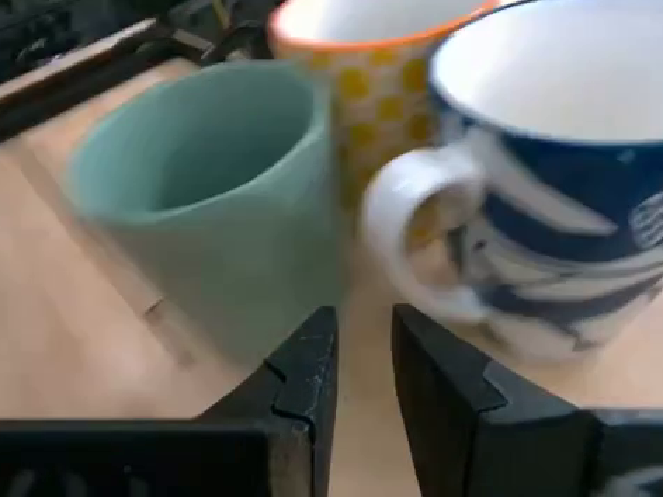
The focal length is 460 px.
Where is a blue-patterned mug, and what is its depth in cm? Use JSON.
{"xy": [599, 169], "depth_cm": 9.7}
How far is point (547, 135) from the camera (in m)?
0.098
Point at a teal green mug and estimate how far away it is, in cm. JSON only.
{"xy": [202, 186], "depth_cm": 19.6}
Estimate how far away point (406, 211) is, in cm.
11.7
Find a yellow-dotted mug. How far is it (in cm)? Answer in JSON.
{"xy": [379, 63], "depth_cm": 14.7}
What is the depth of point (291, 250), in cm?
14.6
